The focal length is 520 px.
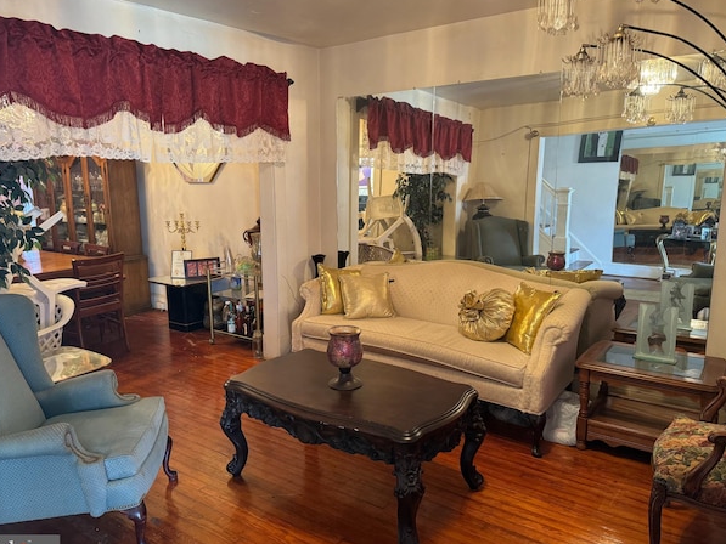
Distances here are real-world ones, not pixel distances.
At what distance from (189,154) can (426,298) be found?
1.98m

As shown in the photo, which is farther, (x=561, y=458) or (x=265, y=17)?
(x=265, y=17)

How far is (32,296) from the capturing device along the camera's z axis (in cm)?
373

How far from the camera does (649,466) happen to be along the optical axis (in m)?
2.84

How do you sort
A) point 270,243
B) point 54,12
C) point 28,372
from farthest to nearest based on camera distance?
1. point 270,243
2. point 54,12
3. point 28,372

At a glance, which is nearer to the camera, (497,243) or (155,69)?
(155,69)

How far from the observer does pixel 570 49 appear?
10.9 feet

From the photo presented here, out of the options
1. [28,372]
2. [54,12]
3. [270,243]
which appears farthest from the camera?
[270,243]

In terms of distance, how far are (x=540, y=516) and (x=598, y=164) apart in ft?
7.18

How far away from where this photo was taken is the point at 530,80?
3519 mm

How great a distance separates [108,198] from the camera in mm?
5732

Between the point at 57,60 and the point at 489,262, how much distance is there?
3021 mm

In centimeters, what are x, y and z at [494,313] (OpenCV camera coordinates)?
(82, 26, 326)

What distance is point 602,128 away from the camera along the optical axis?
11.0 feet

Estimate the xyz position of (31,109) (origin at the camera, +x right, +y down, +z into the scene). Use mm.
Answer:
(-1745, -853, 2708)

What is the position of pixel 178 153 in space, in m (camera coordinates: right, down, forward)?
(-1.25, -0.80, 3.49)

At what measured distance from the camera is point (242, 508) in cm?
242

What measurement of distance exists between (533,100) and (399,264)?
1565mm

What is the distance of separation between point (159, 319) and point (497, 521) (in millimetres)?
4533

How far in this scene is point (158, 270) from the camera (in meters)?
6.09

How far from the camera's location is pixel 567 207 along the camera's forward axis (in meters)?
3.51

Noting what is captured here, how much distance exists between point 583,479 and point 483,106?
8.32ft

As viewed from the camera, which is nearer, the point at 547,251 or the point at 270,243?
the point at 547,251
